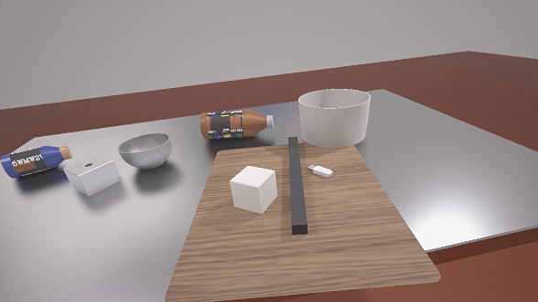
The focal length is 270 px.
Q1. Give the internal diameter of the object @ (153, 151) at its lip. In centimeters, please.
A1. 9.3 centimeters

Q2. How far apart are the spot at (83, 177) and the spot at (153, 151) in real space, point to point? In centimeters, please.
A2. 11.9 centimeters

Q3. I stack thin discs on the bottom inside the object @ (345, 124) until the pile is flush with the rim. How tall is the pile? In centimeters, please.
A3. 8.3 centimeters

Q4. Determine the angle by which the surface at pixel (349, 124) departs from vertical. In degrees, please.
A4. 3 degrees

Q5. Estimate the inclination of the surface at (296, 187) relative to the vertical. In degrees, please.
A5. 90 degrees

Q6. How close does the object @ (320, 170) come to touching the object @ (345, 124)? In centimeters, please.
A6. 9.0 centimeters

